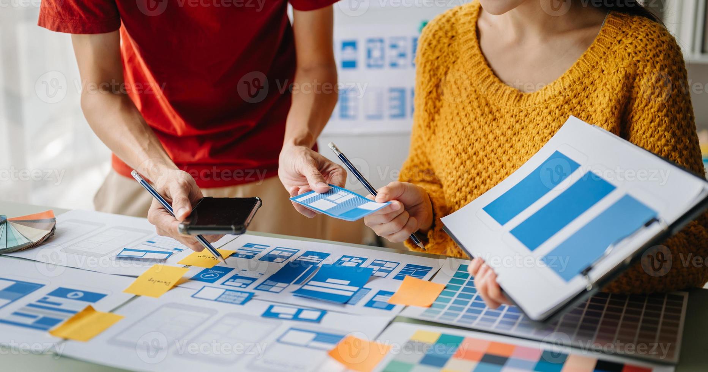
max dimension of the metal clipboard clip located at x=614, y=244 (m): 0.099
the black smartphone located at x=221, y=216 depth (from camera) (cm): 104.9
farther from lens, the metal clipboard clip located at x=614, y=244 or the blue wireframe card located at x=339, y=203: blue wireframe card
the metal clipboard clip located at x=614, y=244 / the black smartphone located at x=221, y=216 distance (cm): 47.2
